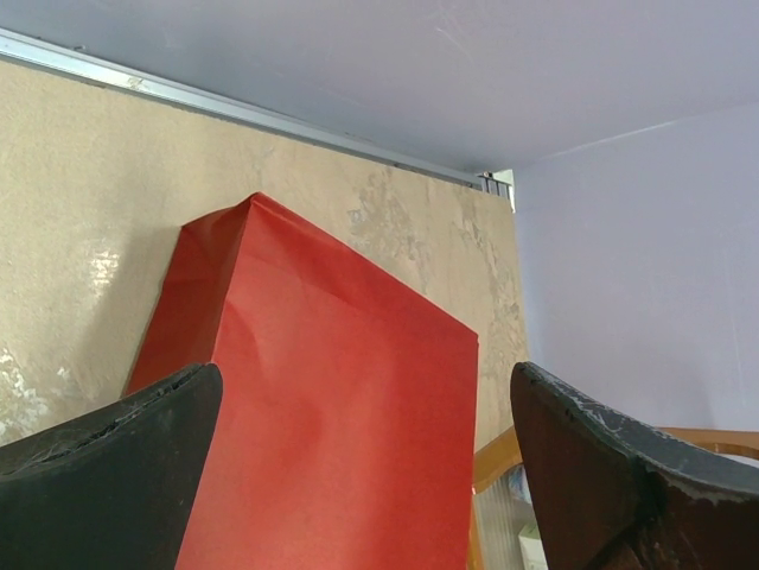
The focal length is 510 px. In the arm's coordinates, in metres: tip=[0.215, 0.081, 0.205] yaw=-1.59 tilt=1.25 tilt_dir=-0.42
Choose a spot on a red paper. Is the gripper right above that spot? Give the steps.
Red paper: at (335, 489)
Going straight down, the gripper lands at: (91, 384)
Gap right in the image ~ 0.097 m
Gap up in the image ~ -0.055 m
Image right, in the arm's axes = (cos(yaw), sin(yaw)) = (cos(-1.59), sin(-1.59)) = (-0.019, -1.000)
Image up, in the arm's axes = (-sin(yaw), cos(yaw)) = (1.000, -0.019)
Move = gap right * image right + gap up * image up = 0.097 * (-0.019, -1.000) + (-0.055) * (1.000, -0.019) = (-0.057, -0.096) m
Target = tip + move = (0.215, 0.081) + (-0.057, -0.096) = (0.158, -0.015) m
Distance to move = sqrt((-0.057)**2 + (-0.096)**2) = 0.112 m
Lined up (within 0.02 m)? 0.112 >= 0.02, so no
